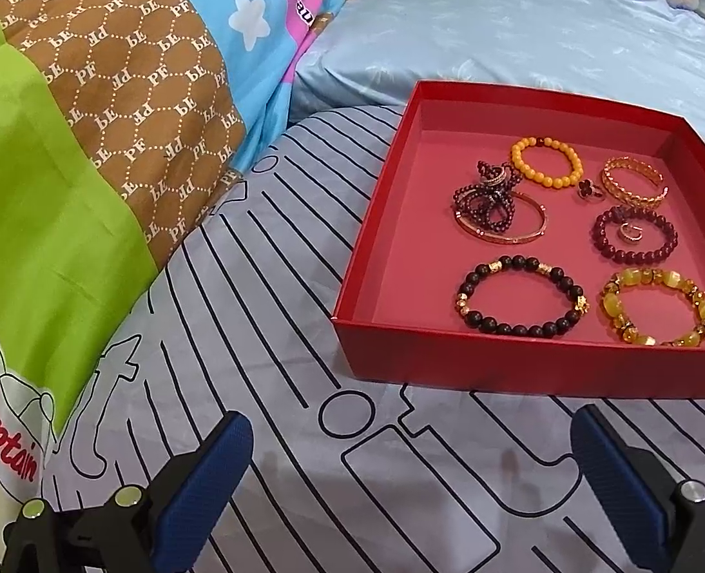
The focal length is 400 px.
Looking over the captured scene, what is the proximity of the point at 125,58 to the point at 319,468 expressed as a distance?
30.1cm

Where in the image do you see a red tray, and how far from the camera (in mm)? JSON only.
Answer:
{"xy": [562, 365], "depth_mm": 137}

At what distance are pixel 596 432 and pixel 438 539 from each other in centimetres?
8.8

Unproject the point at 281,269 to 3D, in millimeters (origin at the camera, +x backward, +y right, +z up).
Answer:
(-241, -43, 10)

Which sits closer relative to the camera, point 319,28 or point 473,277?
point 473,277

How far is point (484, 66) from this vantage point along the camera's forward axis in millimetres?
325

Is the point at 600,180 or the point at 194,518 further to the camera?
the point at 600,180

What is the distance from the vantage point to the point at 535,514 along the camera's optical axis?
5.15 inches

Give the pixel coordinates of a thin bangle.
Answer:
(513, 240)

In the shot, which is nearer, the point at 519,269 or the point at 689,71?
the point at 519,269

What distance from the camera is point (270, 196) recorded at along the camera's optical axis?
0.295 meters

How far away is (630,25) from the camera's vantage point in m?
0.473

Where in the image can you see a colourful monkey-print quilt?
(22, 102)

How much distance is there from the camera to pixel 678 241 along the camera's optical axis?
203 mm

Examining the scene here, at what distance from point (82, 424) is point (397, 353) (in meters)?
0.198

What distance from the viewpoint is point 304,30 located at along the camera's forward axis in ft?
1.335

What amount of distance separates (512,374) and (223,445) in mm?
116

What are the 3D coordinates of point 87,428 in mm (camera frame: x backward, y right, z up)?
(-189, -163, -82)

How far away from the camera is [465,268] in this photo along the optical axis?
0.219m

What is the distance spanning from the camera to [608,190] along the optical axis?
0.243 metres
